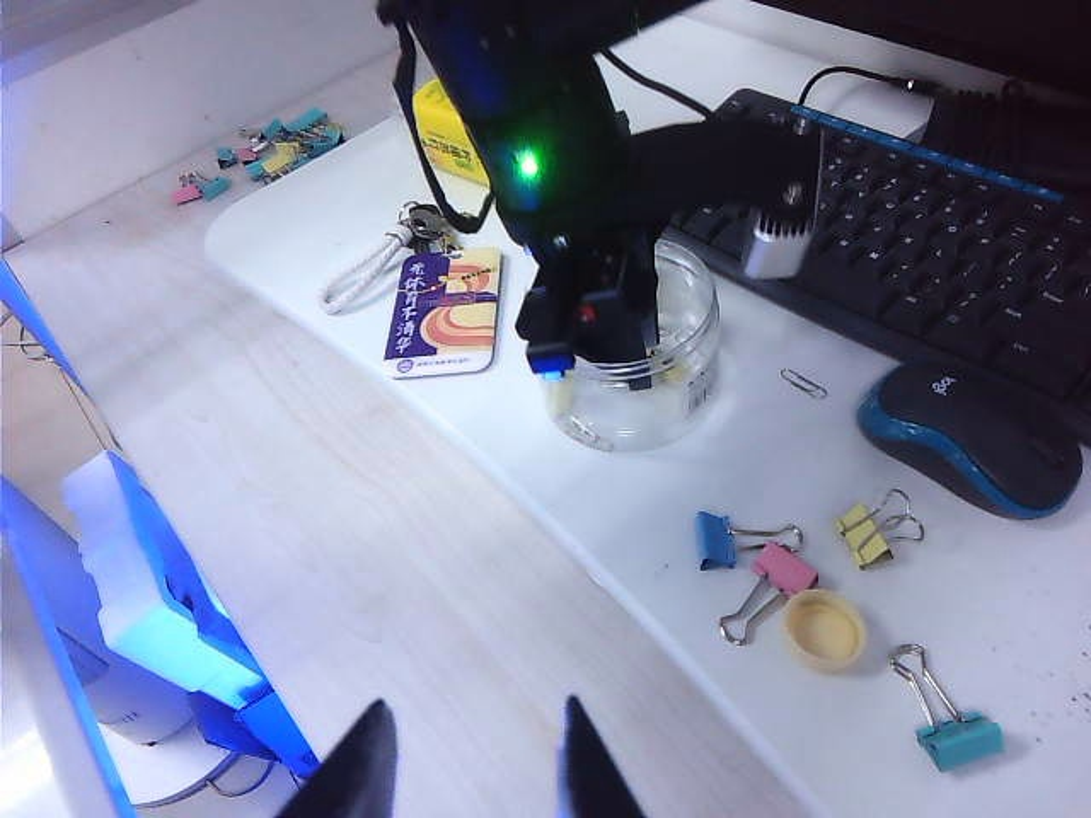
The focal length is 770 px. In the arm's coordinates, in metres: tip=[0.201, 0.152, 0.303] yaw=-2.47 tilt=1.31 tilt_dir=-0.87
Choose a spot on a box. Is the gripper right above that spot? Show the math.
Box: pixel (645, 370)
Spot straight below the gripper: below the image
Gap right in the image ≈ 0.028 m
Gap up in the image ≈ 0.220 m
Image right, in the arm's axes = (cos(yaw), sin(yaw)) = (cos(-2.47), sin(-2.47)) = (-0.783, -0.622)
Image up, in the arm's axes = (-sin(yaw), cos(yaw)) = (0.622, -0.783)
Move = gap right × image right + gap up × image up = 0.028 × (-0.783, -0.622) + 0.220 × (0.622, -0.783) = (0.115, -0.190) m
Target = tip + move = (0.201, 0.152) + (0.115, -0.190) = (0.316, -0.038) m
Distance to move = √(0.115² + (-0.190)²) = 0.222 m
Lined up (within 0.02 m)? 0.222 ≥ 0.02, so no
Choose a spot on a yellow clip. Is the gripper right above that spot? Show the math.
Yellow clip: pixel (866, 534)
Spot straight below the gripper: below the image
Gap right in the image ≈ 0.122 m
Gap up in the image ≈ 0.163 m
Image right, in the arm's axes = (cos(yaw), sin(yaw)) = (cos(-2.47), sin(-2.47)) = (-0.783, -0.622)
Image up, in the arm's axes = (-sin(yaw), cos(yaw)) = (0.622, -0.783)
Move = gap right × image right + gap up × image up = 0.122 × (-0.783, -0.622) + 0.163 × (0.622, -0.783) = (0.006, -0.204) m
Target = tip + move = (0.201, 0.152) + (0.006, -0.204) = (0.207, -0.052) m
Distance to move = √(0.006² + (-0.204)²) = 0.204 m
Lined up (within 0.02 m)? 0.204 ≥ 0.02, so no
